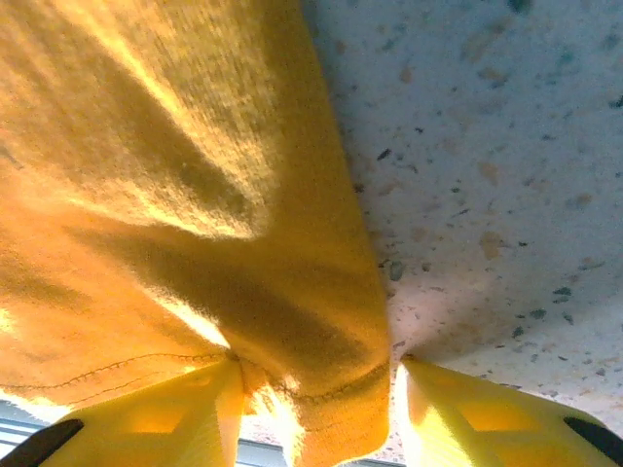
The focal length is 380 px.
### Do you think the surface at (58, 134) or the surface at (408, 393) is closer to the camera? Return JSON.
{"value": "surface at (58, 134)"}

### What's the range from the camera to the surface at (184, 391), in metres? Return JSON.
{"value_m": 0.074}

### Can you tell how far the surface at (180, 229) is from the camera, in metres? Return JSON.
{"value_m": 0.068}

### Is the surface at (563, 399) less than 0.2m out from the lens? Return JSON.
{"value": true}

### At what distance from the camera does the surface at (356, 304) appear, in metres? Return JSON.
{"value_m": 0.074}

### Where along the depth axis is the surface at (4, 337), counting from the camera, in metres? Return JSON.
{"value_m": 0.099}

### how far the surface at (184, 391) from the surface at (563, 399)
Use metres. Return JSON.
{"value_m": 0.085}

